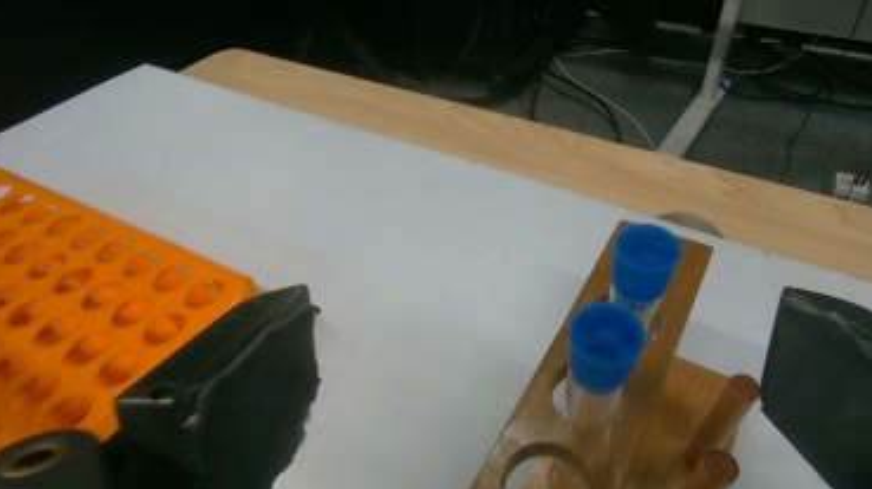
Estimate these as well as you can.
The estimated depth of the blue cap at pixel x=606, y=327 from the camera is 0.11 m.
